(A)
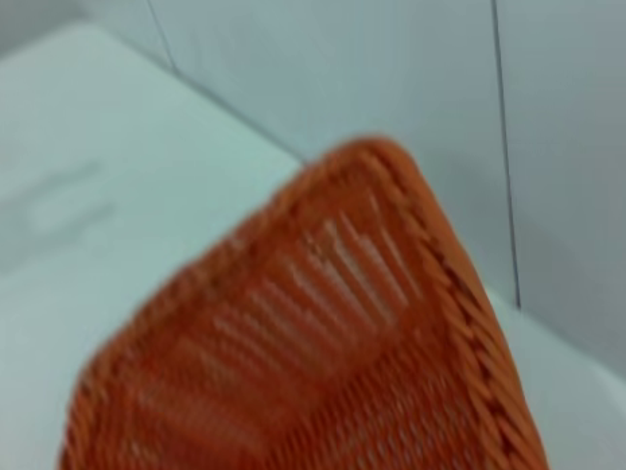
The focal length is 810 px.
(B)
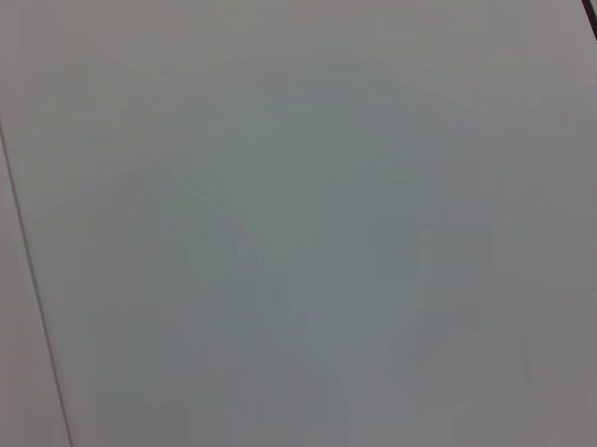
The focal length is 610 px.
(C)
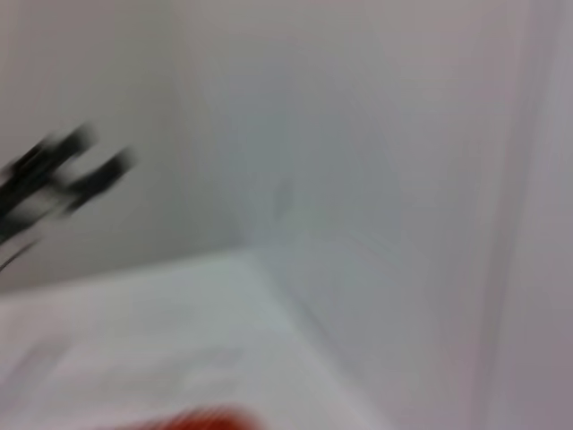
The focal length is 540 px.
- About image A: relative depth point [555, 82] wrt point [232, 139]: -30.5 cm
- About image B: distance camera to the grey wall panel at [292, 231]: 34.4 cm
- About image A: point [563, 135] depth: 33.3 cm
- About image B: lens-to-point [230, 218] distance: 36.5 cm
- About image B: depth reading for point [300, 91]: 33.8 cm
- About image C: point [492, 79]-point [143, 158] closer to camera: point [492, 79]
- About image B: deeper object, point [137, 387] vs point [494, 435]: point [137, 387]
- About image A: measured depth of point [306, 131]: 53.7 cm
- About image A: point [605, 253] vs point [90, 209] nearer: point [605, 253]
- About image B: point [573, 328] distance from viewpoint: 28.1 cm
